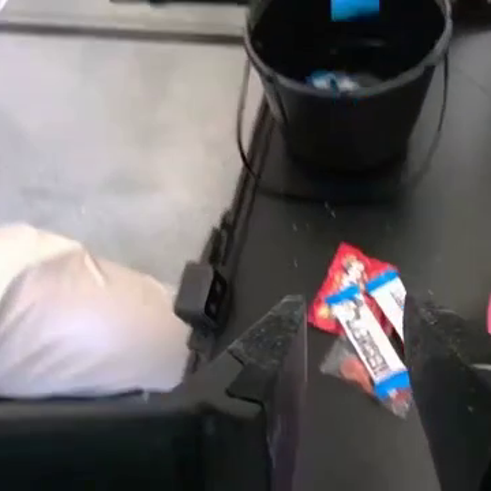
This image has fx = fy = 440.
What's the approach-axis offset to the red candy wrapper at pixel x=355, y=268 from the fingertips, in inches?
~10.8 in
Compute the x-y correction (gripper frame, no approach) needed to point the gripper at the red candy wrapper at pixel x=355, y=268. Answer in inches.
right by 1.1 in; down by 4.2 in
